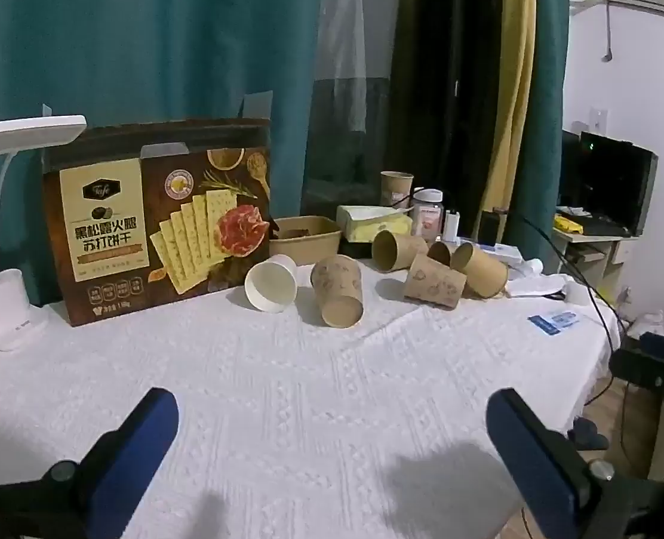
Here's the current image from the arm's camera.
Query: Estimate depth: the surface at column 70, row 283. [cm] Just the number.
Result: 39.7
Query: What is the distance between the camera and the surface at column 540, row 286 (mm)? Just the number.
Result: 599
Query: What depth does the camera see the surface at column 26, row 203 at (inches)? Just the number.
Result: 16.2
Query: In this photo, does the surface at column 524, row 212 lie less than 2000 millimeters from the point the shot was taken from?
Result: Yes
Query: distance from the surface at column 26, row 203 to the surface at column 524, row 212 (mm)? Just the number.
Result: 1330
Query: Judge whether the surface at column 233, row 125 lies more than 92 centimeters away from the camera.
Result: No
